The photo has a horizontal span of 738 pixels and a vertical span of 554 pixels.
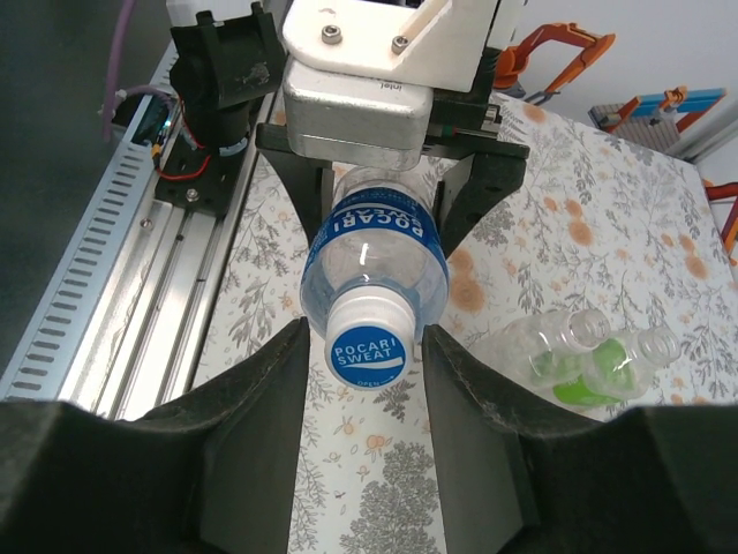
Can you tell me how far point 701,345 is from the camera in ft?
1.935

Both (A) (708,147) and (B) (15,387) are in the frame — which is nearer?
(B) (15,387)

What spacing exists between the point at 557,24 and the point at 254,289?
23.36 inches

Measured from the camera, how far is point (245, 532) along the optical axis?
7.5 centimetres

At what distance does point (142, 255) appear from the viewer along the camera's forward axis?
413 mm

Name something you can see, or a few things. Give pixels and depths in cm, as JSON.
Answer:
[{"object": "colourless bottle", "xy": [543, 339], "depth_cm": 36.0}, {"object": "green-tinted bottle", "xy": [610, 368], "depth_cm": 37.3}]

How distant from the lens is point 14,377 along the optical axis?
0.341 meters

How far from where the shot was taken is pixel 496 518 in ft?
0.218

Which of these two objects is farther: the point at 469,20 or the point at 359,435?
the point at 359,435

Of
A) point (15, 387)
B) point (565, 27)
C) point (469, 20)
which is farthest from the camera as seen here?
point (565, 27)

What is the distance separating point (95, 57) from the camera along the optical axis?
494 millimetres

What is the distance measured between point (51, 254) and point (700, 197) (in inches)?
35.64

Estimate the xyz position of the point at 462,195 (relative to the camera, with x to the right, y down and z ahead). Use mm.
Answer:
(41, -36, 203)

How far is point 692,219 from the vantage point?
27.96 inches

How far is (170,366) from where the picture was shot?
379 millimetres

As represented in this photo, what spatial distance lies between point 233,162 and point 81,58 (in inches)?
8.17

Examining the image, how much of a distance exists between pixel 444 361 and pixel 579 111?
834 millimetres

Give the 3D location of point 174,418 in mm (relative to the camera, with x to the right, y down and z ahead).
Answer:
(-31, 22, 71)
